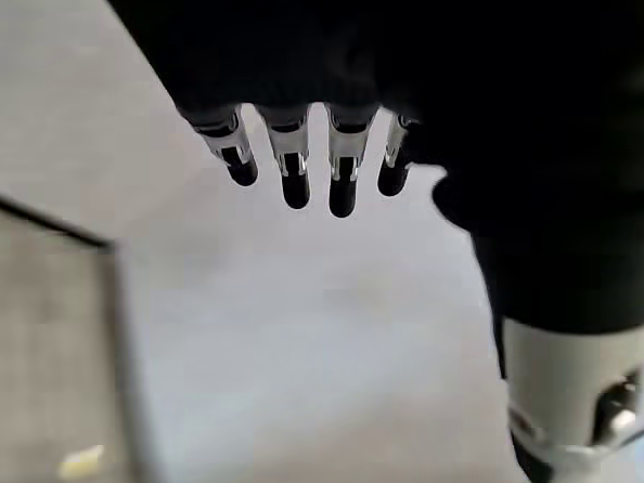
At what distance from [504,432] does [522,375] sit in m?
0.561

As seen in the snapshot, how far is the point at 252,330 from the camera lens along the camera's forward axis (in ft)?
2.304

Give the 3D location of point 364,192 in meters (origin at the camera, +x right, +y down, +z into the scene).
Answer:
(0.099, -0.114, 0.788)

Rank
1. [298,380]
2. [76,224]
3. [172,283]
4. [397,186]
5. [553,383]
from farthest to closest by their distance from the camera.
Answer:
[76,224] > [172,283] > [298,380] > [397,186] > [553,383]

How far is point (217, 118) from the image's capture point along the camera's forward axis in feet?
0.341

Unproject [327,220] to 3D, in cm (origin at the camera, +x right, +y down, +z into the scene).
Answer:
(1.3, -4.8, 77.9)

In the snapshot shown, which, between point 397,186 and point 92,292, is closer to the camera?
point 397,186

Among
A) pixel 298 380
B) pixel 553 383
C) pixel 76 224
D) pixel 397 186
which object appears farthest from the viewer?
pixel 76 224

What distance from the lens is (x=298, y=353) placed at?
0.654 metres

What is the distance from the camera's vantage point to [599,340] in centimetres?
6.3

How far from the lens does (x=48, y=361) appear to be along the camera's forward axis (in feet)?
2.637

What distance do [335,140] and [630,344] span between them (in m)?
0.116

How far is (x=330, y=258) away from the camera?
73.2 cm

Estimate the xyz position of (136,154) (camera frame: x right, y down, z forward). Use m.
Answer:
(-0.508, -0.238, 0.954)

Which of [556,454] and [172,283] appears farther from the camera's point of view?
[172,283]

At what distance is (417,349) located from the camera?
0.600 metres

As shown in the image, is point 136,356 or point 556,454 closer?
point 556,454

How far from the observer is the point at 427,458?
522 millimetres

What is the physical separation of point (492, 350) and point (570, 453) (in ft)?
1.844

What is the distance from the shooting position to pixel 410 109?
0.062 meters

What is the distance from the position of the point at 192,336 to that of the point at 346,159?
694 millimetres

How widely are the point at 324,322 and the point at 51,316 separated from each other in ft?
2.322

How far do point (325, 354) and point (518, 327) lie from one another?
60.2 cm
